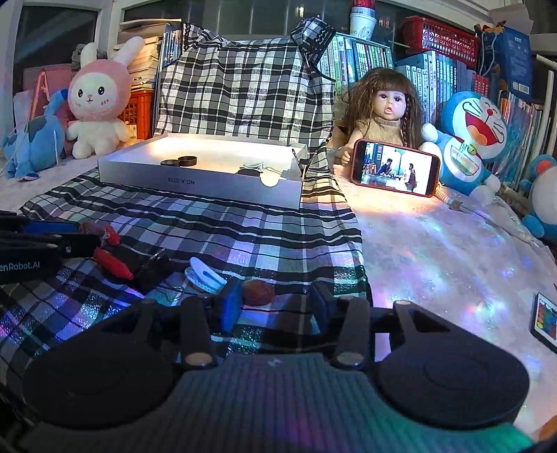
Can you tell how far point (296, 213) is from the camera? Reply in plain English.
From the viewpoint of this photo, point (296, 213) is 30.1cm away.
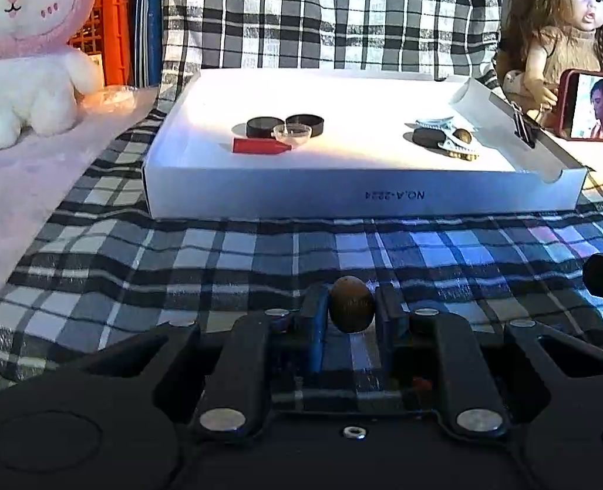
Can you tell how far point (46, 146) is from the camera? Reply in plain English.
From the viewpoint of this photo, point (46, 146) is 35.8cm away.
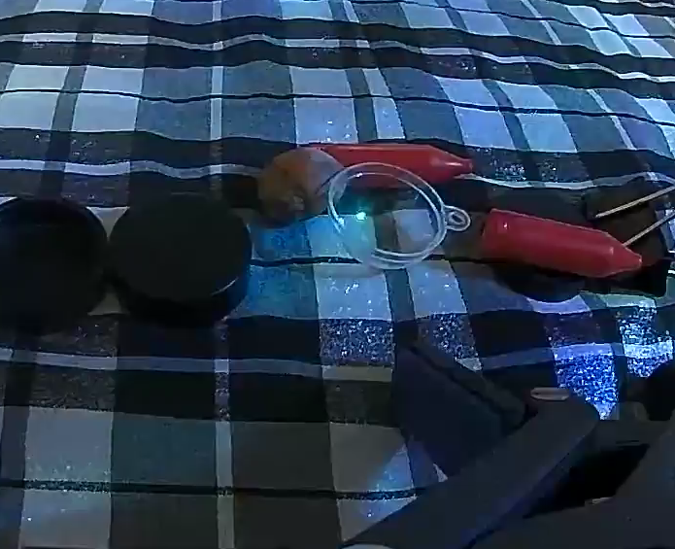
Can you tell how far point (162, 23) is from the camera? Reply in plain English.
From the viewpoint of this photo, point (162, 23) is 23.5cm away.
